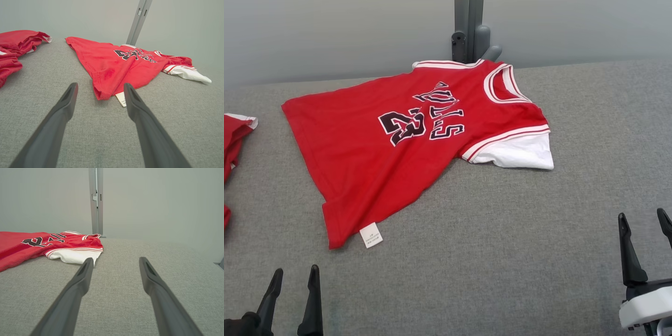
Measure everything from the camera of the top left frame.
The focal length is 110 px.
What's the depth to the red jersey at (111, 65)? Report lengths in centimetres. 29.3 cm
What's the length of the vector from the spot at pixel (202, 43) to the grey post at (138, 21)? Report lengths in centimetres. 52.5 cm
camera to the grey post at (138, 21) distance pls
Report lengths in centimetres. 71.9 cm
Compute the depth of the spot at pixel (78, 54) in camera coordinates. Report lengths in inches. 11.8 in
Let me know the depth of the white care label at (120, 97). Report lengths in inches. 9.1 in
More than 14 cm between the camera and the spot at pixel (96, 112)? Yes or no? yes
